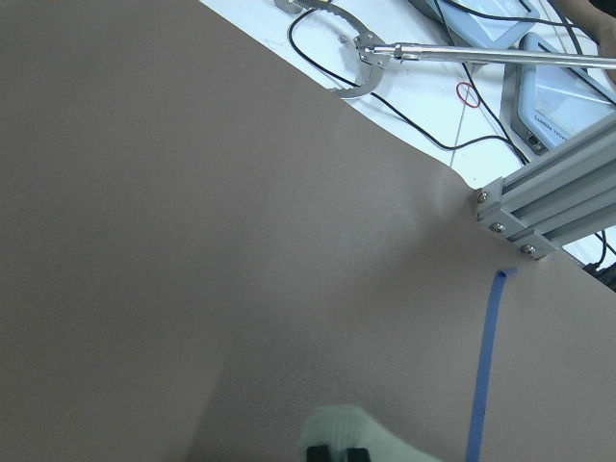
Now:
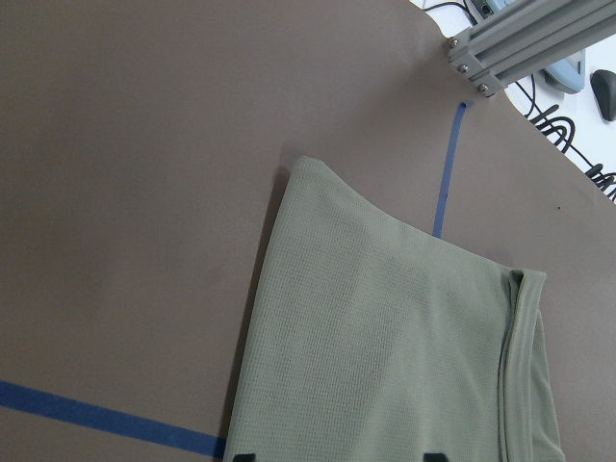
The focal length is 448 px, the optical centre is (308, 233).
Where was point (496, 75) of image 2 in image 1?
[543, 235]
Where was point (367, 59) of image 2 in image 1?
[359, 228]
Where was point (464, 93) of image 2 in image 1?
[502, 258]
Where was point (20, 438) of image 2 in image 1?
out of view
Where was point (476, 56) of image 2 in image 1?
[513, 213]
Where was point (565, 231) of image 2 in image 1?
out of view
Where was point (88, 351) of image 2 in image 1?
out of view
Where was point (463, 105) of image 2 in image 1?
[502, 274]
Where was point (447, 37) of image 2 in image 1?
[474, 188]
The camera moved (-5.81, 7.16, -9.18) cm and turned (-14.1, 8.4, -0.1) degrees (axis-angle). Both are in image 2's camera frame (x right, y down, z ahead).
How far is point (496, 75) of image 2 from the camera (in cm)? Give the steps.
Match in image 1: (543, 235)
Lens distortion: small
With the camera's turn undone = (543, 235) rotated by (14.1, -8.4, 0.1) degrees = (470, 126)
Parallax in y = 126 - 75 = 51 px
Pixels from centre = 126 - 233 = -107 px
Depth = (focal length * move down - pixels from centre * move ahead) / parallax = (448 * 7.16 - (-107) * (-9.18)) / 51 = (3207.68 - 982.26) / 51 = 2225.42 / 51 = 43.6 cm
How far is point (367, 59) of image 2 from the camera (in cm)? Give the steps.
Match in image 1: (359, 228)
Lens distortion: small
With the camera's turn undone = (359, 228) rotated by (14.1, -8.4, 0.1) degrees = (293, 115)
Parallax in x = 293 - 367 = -74 px
Pixels from centre = 293 - 308 = -15 px
Depth = (focal length * move right - pixels from centre * move ahead) / parallax = (448 * (-5.81) - (-15) * (-9.18)) / (-74) = (-2602.88 - 137.7) / (-74) = -2740.58 / (-74) = 37.0 cm
